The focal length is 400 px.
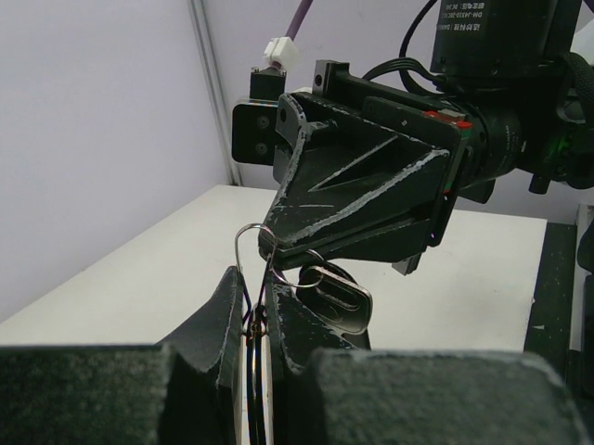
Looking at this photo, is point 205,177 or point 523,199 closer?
point 523,199

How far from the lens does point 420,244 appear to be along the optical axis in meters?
0.183

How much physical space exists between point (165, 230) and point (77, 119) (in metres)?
0.274

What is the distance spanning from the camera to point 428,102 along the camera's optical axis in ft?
0.616

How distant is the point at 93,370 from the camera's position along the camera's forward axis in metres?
0.031

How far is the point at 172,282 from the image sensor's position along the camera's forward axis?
2.140 ft

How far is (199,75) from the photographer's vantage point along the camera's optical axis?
0.876 meters

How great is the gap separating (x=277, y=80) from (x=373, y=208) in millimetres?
150

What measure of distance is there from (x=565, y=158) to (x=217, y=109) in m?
0.796

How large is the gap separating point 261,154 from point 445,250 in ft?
1.441

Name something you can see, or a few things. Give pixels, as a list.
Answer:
- keyring [240,244]

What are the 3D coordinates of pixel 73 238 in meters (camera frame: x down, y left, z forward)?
(0.029, 0.406, 0.698)

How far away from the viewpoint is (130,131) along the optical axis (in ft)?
2.486

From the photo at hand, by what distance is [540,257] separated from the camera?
587 millimetres

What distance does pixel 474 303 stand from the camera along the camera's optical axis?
51.6 centimetres

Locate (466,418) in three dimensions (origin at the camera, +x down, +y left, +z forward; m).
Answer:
(0.015, -0.013, 0.031)

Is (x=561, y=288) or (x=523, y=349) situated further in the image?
(x=561, y=288)

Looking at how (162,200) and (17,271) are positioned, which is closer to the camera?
(17,271)
